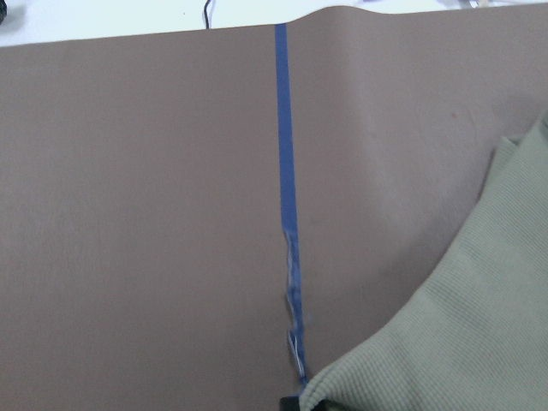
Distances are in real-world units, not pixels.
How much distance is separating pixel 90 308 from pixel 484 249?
230 mm

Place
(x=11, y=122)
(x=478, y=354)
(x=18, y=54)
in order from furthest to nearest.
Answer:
(x=18, y=54)
(x=11, y=122)
(x=478, y=354)

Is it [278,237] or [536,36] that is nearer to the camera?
[278,237]

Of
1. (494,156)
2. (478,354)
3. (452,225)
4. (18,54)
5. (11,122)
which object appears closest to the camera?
(478,354)

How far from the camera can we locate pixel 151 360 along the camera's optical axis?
21.4 centimetres

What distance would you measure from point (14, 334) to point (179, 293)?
96 millimetres

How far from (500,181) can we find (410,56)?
0.405ft

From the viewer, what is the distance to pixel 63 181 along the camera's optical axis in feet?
0.903

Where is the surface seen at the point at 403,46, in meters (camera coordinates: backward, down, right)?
(-0.318, -0.129, 0.103)

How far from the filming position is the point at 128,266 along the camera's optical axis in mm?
241

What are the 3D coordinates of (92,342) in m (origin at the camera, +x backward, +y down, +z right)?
(-0.221, 0.075, -0.101)

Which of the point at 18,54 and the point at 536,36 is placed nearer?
the point at 536,36

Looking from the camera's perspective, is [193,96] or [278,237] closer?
[278,237]

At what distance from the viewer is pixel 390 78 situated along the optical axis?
302 mm

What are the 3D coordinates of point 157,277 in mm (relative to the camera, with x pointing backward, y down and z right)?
(-236, 42, -69)

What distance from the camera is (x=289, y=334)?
216 mm

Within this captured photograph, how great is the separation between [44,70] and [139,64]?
0.082 meters

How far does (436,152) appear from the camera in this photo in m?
0.266

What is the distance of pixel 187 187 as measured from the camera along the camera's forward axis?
266 millimetres

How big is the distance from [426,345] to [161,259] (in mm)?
156

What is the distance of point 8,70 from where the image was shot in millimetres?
335

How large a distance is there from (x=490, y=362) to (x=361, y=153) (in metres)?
0.143

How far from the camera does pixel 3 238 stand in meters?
0.256
